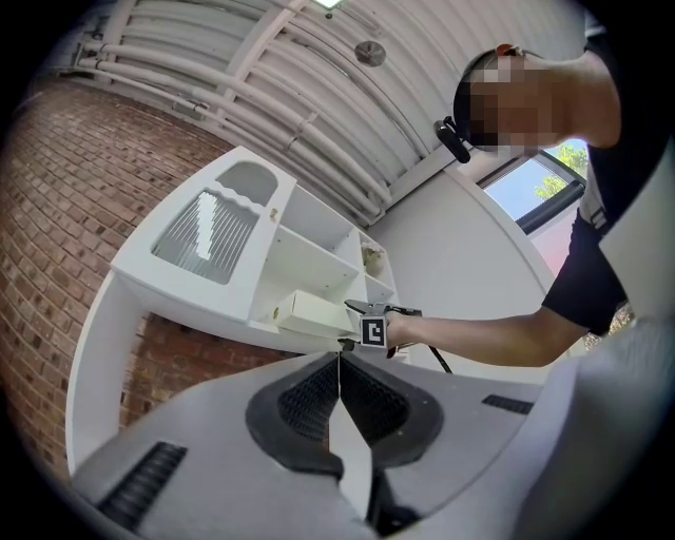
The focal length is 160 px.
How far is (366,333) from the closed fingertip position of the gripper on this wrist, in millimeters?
174

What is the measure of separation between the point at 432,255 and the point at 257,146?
5.663 ft

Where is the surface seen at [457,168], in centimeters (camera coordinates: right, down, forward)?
(119.4, -103.2, 122.7)

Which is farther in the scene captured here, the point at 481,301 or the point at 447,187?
the point at 447,187

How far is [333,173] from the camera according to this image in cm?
126.8

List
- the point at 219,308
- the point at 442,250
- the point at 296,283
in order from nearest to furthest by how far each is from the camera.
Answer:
the point at 219,308 < the point at 296,283 < the point at 442,250

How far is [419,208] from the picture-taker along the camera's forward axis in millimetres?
1494

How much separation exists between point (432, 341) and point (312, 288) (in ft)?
2.067

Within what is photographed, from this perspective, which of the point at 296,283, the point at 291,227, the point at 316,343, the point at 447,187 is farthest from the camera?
the point at 447,187

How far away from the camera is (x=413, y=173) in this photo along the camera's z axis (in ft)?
5.042

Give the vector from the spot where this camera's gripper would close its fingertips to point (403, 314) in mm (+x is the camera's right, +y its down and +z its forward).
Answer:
(130, 43, 210)

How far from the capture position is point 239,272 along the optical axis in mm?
337

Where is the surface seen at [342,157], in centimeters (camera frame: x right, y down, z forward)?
(2.6, -93.7, 116.4)

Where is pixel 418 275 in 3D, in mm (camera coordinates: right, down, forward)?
(653, 49, 1234)

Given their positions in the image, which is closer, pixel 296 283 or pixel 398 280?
pixel 296 283

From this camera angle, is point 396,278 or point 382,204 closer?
point 396,278

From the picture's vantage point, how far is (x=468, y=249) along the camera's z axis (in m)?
0.980

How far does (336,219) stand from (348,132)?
46.72 inches

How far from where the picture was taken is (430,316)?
102.0 cm

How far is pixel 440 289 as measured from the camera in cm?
104.7

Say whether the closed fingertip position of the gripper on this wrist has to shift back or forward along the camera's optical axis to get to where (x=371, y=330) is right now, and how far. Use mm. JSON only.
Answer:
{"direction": "forward", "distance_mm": 153}

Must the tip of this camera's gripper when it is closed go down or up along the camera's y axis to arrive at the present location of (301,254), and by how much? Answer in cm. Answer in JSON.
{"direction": "up", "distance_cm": 11.5}

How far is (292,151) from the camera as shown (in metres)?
1.112

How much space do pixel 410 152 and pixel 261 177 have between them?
171.3 centimetres

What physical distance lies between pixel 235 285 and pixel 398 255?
1.424 m

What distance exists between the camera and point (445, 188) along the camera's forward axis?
51.49 inches

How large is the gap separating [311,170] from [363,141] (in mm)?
682
